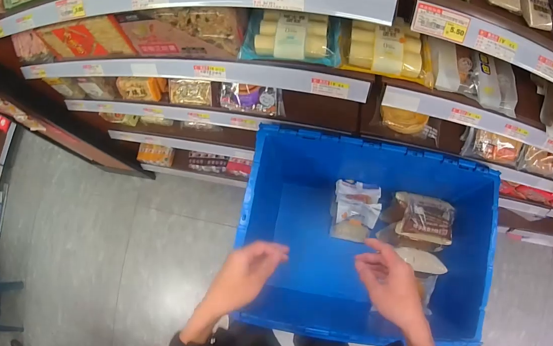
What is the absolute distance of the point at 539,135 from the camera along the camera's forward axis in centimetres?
45.4

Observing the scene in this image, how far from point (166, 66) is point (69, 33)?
232 mm

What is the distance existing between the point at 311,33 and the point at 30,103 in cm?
98.0

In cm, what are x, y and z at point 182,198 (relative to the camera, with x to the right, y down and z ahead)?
(-46.9, 12.4, 148.1)

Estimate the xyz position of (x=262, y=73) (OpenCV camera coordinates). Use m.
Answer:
(-0.023, -0.176, 0.525)

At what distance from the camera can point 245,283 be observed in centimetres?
37.9

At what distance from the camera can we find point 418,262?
29.98 inches

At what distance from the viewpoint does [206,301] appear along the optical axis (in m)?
0.360

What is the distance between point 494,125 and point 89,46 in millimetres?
823

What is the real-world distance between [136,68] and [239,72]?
227 mm

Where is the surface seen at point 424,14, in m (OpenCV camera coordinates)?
(0.177, -0.190, 0.302)

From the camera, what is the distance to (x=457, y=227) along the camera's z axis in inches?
29.85

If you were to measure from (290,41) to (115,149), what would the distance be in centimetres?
112.6

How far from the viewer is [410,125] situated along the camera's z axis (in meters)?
0.663

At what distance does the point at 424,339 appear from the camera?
1.088 ft

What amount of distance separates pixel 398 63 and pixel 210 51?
0.323 meters

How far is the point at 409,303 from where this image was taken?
354 mm

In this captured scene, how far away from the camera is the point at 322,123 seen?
0.696 m
